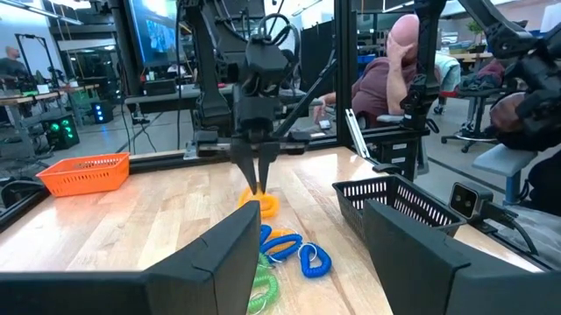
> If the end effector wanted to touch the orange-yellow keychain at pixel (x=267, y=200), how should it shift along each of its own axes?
Left 3.7 cm, then down 17.4 cm, then forward 33.5 cm
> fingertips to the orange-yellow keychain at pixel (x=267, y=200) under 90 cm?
Yes
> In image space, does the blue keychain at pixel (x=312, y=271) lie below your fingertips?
Yes
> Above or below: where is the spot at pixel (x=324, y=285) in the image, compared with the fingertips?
Below
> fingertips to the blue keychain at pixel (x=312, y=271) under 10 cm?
No
